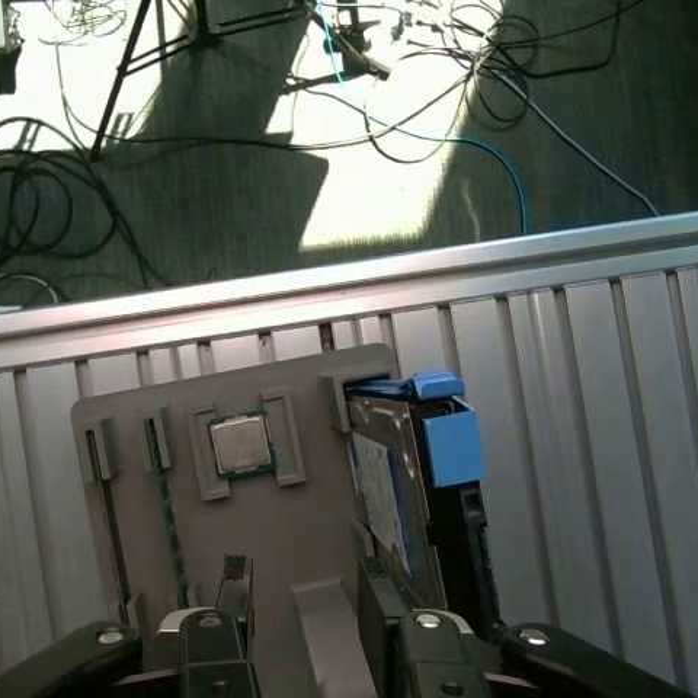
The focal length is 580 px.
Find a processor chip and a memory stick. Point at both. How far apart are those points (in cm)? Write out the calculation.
Processor chip: pixel (239, 444), depth ≈ 35.3 cm
Memory stick: pixel (172, 540), depth ≈ 34.9 cm
Difference across the image ≈ 7.1 cm
Depth difference = 35.3 - 34.9 = 0.4 cm
Distance = sqrt(difference across the image^2 + depth difference^2) = sqrt(7.1^2 + 0.4^2) = 7.1 cm
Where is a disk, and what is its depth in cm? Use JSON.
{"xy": [390, 482], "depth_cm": 26.5}
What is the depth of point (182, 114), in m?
1.222
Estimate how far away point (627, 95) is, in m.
1.246
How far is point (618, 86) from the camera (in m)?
1.246
